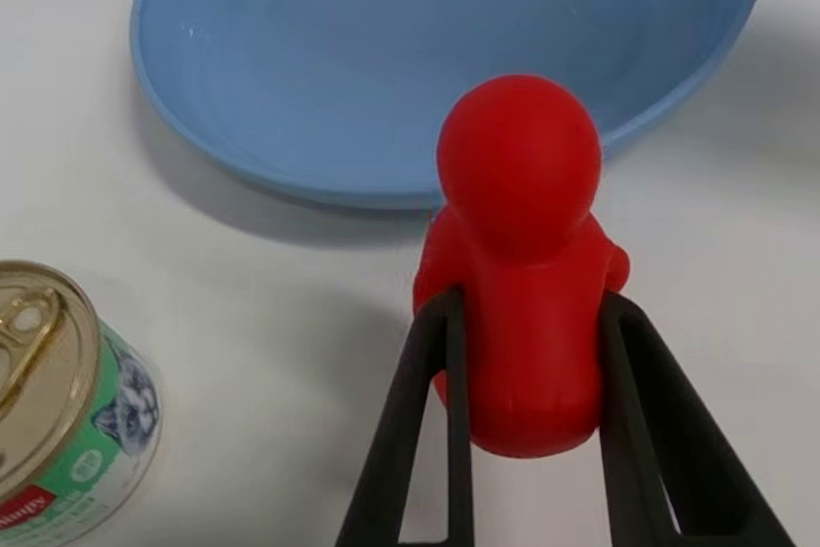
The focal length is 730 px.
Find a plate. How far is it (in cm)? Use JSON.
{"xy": [319, 34], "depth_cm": 25.5}
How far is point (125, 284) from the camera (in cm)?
21.6
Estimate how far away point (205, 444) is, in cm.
18.7
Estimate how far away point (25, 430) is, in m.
0.156
